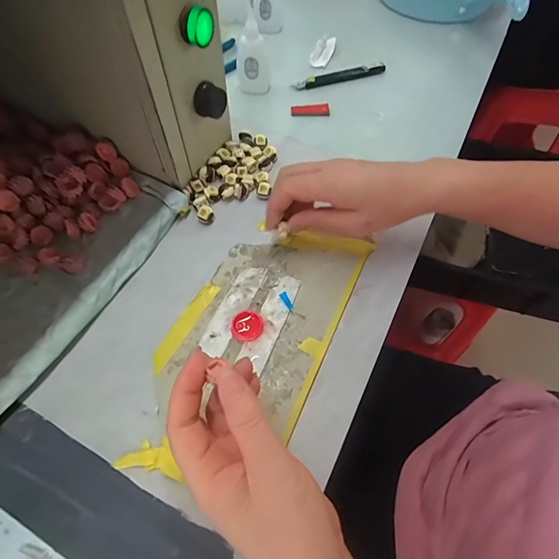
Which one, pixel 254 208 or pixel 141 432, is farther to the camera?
pixel 254 208

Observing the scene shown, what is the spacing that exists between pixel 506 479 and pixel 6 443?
0.38 m

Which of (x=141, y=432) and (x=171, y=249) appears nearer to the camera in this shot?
(x=141, y=432)

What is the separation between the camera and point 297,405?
0.912 ft

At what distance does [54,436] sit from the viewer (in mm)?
266

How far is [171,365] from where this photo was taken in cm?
29.4

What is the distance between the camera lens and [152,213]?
35.7 cm

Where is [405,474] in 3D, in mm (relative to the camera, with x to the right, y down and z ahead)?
(136, 210, 385)

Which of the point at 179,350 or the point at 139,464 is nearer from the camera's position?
the point at 139,464

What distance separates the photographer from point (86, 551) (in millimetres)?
230

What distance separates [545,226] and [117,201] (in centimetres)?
40.6

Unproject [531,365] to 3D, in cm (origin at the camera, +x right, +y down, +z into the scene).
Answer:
(52.6, 17.9, 74.6)

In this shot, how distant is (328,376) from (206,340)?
4.17 inches

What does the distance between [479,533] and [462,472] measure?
8.0 cm

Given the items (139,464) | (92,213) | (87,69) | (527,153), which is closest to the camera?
(139,464)

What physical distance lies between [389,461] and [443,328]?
19.55 inches

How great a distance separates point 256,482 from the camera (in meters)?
0.19

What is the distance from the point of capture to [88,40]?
272 mm

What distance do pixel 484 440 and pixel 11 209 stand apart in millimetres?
512

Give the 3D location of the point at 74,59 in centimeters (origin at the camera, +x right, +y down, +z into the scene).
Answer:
(-17.0, -18.3, 29.8)

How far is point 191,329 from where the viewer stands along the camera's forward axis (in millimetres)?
310

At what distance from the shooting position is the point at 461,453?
370mm

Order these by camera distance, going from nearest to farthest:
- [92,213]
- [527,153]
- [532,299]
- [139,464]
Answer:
[139,464] < [92,213] < [532,299] < [527,153]
